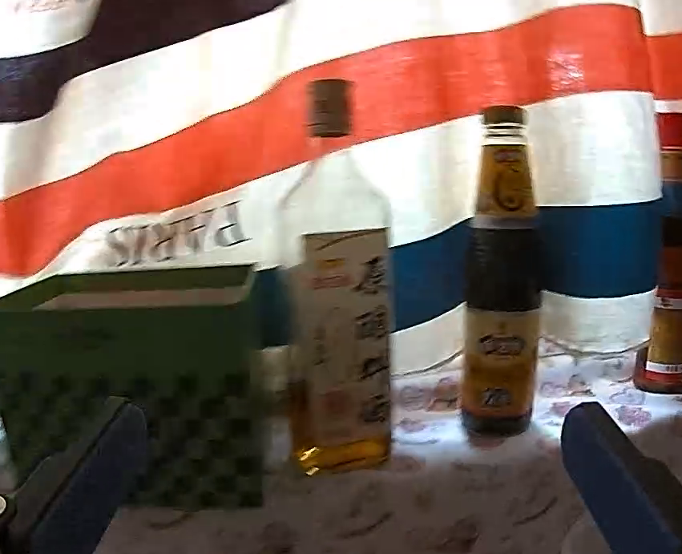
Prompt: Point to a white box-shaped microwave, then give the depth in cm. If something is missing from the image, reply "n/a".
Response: n/a

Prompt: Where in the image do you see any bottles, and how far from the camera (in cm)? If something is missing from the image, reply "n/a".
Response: (345, 277), 29.8 cm

